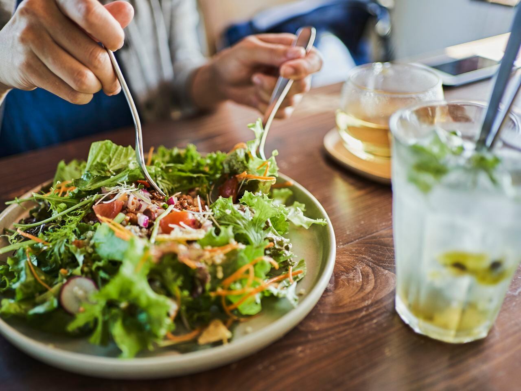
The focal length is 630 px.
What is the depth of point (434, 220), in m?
0.395
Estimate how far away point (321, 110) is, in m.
0.805
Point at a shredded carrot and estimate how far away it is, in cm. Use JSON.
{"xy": [262, 288], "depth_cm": 44.0}
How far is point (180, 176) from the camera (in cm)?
58.4
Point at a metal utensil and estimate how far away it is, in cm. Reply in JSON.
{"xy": [135, 123], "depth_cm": 54.7}
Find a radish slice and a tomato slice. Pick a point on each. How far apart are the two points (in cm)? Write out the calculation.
Radish slice: pixel (76, 293), depth ≈ 43.9 cm
Tomato slice: pixel (177, 220), depth ≈ 49.3 cm
Difference in the image plane ≈ 8.0 cm
Depth difference = 49.3 − 43.9 = 5.4 cm
Straight-line distance = √(difference in the image plane² + depth difference²) = √(8.0² + 5.4²) = 9.7 cm
